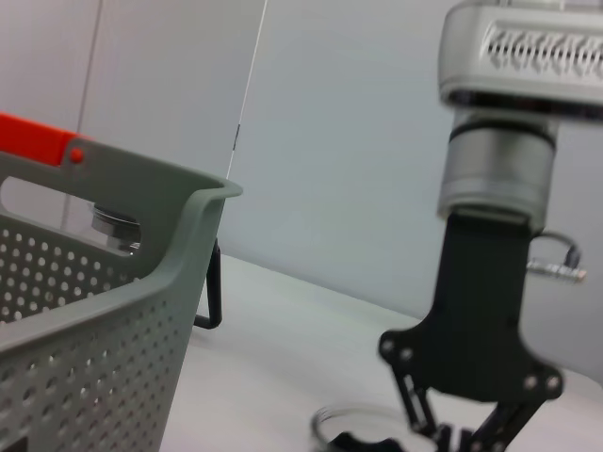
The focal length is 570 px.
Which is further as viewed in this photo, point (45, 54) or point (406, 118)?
point (406, 118)

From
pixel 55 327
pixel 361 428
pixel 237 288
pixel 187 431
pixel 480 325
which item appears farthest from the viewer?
pixel 237 288

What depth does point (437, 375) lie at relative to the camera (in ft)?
1.028

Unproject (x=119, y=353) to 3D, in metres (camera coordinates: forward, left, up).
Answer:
(0.233, 0.071, -0.050)

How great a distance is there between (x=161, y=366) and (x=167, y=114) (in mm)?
685

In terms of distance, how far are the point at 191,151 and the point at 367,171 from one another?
0.296 meters

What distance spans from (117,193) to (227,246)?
0.596 meters

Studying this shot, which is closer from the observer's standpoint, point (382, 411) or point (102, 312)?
point (102, 312)

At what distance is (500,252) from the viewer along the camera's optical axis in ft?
1.000

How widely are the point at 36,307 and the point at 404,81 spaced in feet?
2.011

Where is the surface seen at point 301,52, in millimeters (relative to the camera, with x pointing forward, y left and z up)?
(870, -9, 268)

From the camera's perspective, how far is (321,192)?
2.889 ft

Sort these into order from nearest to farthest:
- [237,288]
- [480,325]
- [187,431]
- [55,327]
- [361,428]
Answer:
[55,327] < [480,325] < [187,431] < [361,428] < [237,288]

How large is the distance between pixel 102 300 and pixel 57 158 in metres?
0.193

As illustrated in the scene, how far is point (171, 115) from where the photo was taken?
919 mm

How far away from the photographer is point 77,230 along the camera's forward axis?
57.9cm

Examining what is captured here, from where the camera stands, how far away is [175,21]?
799 mm

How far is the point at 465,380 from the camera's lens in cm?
30.7

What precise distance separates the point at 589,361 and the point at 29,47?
29.90 inches

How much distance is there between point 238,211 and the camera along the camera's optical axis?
930 mm

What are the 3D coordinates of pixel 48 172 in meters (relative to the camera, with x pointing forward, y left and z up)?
(0.364, 0.155, 0.036)

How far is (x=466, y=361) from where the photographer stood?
307mm
